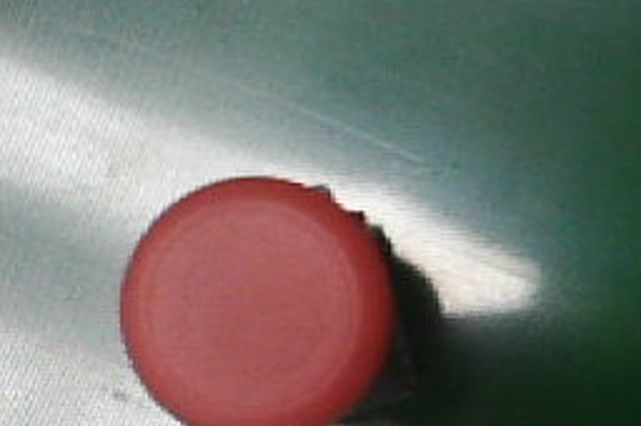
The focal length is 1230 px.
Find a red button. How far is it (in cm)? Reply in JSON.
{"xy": [259, 306], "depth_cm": 14.0}
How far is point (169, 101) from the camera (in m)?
0.24
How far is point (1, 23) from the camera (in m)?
0.25
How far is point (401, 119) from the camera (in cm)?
24.5
